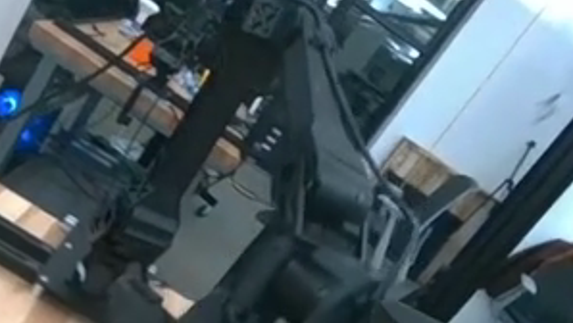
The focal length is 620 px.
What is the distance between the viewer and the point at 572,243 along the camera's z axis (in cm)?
457.2

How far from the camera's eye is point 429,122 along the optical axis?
433.0 centimetres

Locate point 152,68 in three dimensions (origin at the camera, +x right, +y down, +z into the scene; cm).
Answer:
(-48.0, -32.9, 222.3)

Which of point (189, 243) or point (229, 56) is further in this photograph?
point (189, 243)

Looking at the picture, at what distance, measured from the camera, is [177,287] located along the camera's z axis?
2.841 metres

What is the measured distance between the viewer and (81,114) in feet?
9.946

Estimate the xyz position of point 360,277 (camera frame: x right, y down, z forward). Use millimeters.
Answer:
(49, 80, 428)

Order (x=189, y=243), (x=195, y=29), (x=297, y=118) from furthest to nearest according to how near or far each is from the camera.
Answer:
(x=189, y=243), (x=195, y=29), (x=297, y=118)

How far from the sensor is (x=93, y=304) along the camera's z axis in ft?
2.428

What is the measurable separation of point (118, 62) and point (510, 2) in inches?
114.93

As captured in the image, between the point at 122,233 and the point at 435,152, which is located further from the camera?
the point at 435,152

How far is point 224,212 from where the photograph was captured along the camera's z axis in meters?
4.334

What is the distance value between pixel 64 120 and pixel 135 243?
2.463m

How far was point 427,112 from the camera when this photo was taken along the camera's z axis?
14.191 ft

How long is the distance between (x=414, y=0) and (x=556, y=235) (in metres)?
1.928

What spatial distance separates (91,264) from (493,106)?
12.722ft

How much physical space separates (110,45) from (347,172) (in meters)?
1.980

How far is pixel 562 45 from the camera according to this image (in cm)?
417.0

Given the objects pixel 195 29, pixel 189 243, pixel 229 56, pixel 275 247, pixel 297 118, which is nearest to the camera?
pixel 275 247

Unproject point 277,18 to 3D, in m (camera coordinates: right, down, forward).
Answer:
(-0.011, -0.139, 0.630)

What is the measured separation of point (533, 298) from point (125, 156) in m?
3.256

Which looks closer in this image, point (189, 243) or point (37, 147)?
point (37, 147)

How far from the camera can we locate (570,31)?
4157 mm
